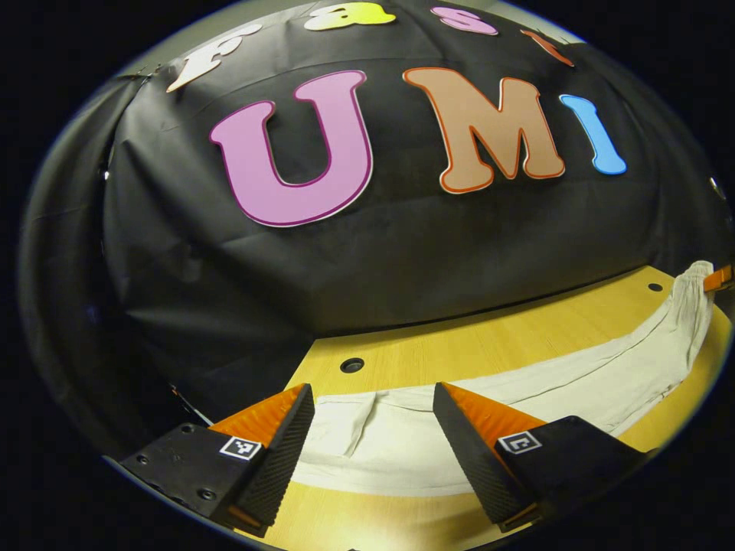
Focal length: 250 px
The depth of pixel (270, 345) is 56 centimeters.
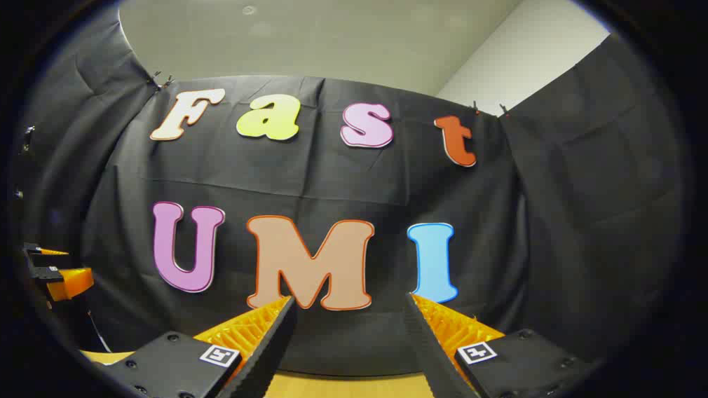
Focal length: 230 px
The depth of pixel (207, 241) is 55 centimeters.
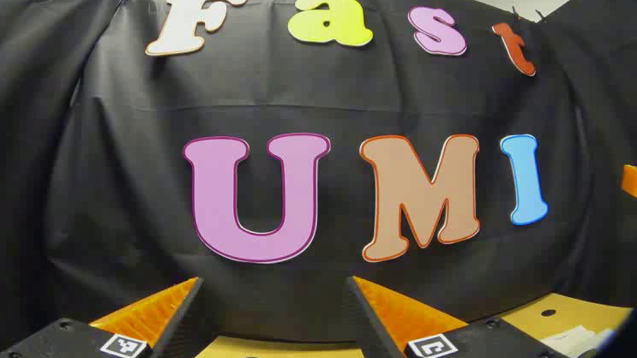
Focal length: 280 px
The depth of pixel (81, 151) is 49 centimeters.
